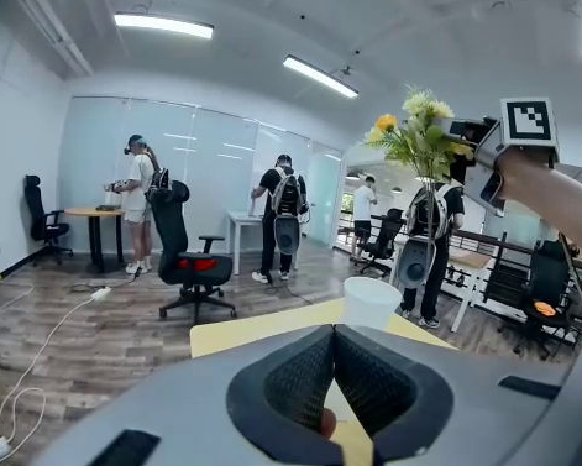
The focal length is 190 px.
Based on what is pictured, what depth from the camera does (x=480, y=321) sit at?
1.544 m

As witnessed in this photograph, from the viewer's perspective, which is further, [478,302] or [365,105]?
[365,105]

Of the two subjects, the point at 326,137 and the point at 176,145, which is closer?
the point at 176,145

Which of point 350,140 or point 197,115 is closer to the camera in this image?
point 197,115

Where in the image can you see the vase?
(371, 298)

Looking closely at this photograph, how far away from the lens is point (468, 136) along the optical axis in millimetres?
165

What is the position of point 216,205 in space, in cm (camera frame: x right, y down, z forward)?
(-135.8, -48.9, 341.0)

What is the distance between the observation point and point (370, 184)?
11.419ft

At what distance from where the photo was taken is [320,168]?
4308 millimetres

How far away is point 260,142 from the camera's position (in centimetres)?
352.3

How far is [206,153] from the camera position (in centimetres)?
315.0

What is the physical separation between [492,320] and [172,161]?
18.037 feet

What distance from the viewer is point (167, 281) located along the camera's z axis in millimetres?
1439

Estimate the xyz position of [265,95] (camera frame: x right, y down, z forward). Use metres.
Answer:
(-0.624, -2.720, 3.320)

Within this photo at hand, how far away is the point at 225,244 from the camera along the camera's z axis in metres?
3.590

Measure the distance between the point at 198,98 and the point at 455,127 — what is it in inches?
155.87

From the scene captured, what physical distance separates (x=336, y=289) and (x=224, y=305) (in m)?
1.479

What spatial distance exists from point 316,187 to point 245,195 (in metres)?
1.717
